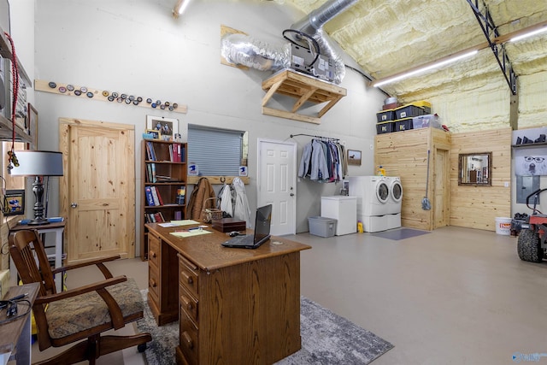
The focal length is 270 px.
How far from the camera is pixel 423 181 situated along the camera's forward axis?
6352 millimetres

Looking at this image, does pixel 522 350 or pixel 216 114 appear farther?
pixel 216 114

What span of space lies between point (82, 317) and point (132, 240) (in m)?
2.74

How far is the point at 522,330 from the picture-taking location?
2.14 m

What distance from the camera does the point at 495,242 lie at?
5.09 meters

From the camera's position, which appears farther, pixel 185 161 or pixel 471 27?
pixel 471 27

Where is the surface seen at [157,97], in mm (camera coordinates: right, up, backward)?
(-1810, 1336, -4238)

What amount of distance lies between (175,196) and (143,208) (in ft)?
1.85

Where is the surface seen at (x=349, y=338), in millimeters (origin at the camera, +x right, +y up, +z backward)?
(577, -1173, -2045)

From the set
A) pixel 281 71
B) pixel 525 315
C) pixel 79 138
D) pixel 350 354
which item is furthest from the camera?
pixel 281 71

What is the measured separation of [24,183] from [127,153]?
125 centimetres

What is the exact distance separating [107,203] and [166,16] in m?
3.03

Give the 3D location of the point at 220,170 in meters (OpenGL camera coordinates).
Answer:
(-0.97, 0.22, -4.92)

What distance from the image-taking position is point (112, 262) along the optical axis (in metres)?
3.77

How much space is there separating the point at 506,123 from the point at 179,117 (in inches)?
273

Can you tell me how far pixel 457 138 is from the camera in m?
6.77

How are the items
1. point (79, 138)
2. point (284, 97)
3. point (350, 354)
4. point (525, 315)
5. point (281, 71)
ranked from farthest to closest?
point (284, 97) > point (281, 71) > point (79, 138) > point (525, 315) > point (350, 354)

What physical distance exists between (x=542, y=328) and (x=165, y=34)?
5.63 m

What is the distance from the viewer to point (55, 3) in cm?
353

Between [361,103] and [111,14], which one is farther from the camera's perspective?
[361,103]

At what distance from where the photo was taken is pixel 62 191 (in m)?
3.54

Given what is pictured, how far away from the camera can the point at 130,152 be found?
4012 mm

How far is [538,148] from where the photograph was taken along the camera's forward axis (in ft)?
18.5
